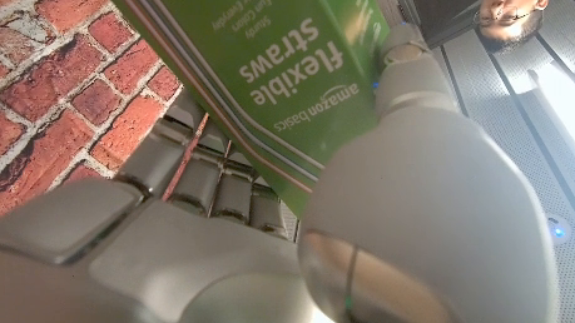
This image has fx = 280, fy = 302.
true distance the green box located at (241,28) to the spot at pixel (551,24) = 79.1 inches
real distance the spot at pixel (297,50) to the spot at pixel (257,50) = 0.5 inches
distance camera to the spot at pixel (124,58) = 21.7 inches
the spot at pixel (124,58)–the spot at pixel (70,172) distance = 9.9 inches
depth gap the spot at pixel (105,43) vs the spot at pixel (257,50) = 17.1 inches
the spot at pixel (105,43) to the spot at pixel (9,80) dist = 7.2 inches
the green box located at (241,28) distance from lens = 3.4 inches
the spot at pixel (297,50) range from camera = 3.5 inches
